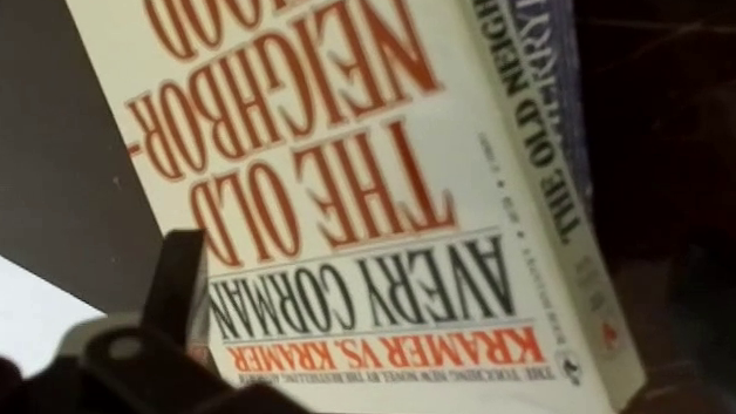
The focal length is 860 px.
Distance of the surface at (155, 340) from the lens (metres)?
The z-distance from the camera to the surface at (155, 340) is 0.115 metres.
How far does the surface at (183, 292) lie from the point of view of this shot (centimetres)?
From the lens, the surface at (183, 292) is about 13.0 centimetres away.
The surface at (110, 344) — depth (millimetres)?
The camera is separated from the surface at (110, 344) by 113 millimetres.
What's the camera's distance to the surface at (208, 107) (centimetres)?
The surface at (208, 107) sits 18.3 centimetres from the camera.
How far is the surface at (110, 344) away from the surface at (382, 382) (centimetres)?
The real-world distance between the surface at (110, 344) and the surface at (382, 382) is approximately 7.9 centimetres.
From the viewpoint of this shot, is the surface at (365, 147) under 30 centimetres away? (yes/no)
yes
